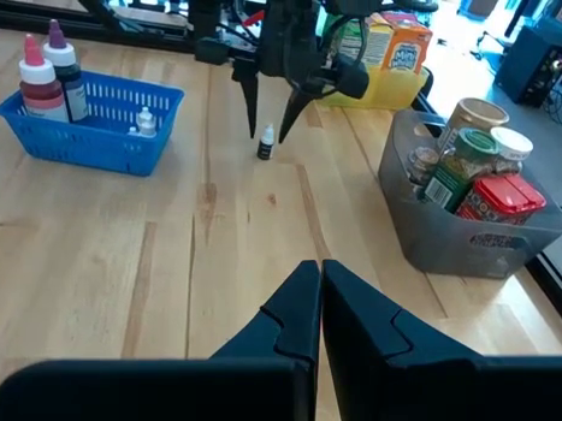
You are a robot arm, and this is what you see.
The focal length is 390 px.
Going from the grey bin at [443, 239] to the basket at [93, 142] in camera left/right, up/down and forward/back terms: 335 millimeters left, 94 millimeters up and 21 millimeters forward.
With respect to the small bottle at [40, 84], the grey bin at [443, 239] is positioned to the right in the frame.
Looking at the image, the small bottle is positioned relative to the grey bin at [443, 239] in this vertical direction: up.
